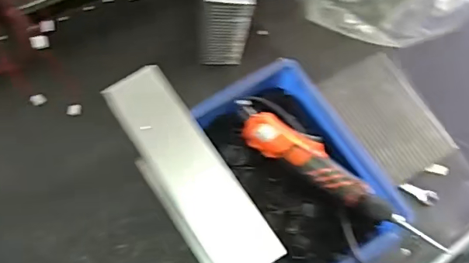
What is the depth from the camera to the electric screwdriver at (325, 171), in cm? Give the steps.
Opposite edges: (242, 102), (442, 253)
True span across the line of sight ≈ 33.9 cm
Span in pixels = √((442 − 242)² + (253 − 102)²) = 251 px
Focal length ≈ 450 px
Distance = focal length × true span / span in pixels = 450 × 33.9 / 251 = 60.8 cm
